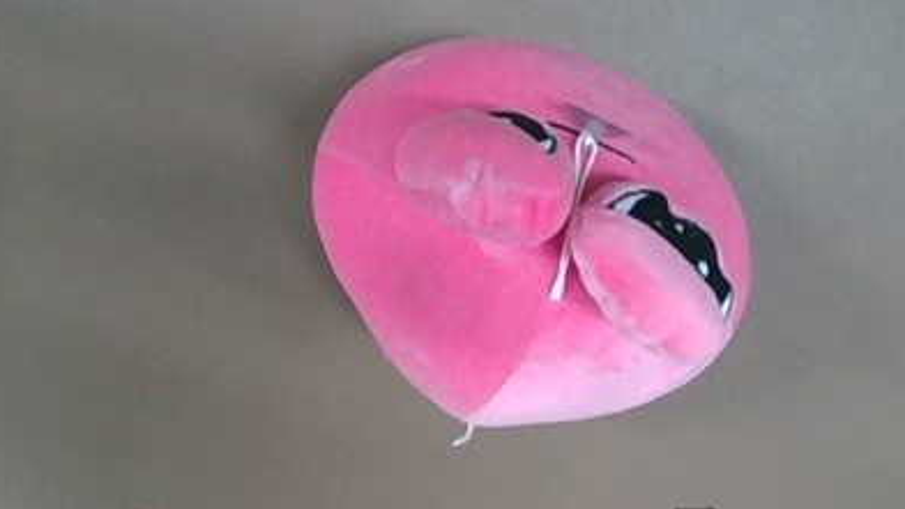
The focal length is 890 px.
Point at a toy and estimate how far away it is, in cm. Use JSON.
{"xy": [535, 233], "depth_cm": 25.2}
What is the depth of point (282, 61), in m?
0.434
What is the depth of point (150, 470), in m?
0.477
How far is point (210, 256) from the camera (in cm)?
45.4
